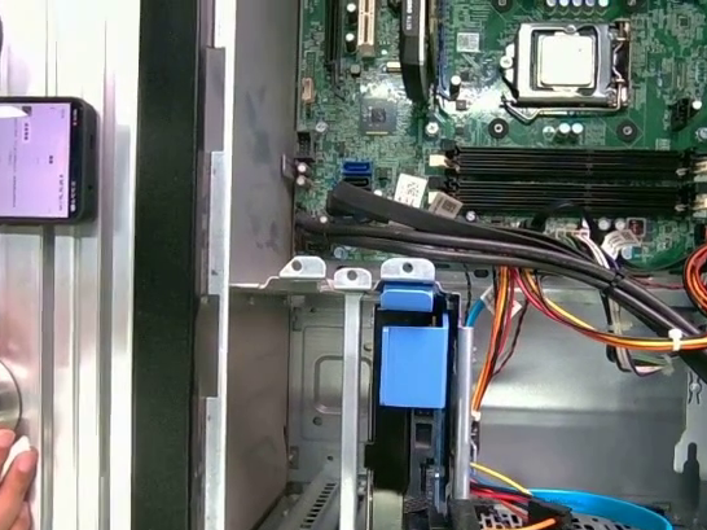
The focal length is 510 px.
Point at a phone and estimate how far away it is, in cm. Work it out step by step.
Location: (43, 135)
Edges: (45, 97), (45, 223)
Span in the image = 223 - 97 = 126 px
Actual span ≈ 7.9 cm
Distance = focal length * actual span / span in the image = 510 * 7.9 / 126 = 32.0 cm
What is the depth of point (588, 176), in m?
0.294
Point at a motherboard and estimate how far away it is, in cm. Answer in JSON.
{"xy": [547, 115], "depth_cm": 29.8}
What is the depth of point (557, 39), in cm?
29.5
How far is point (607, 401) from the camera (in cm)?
31.7
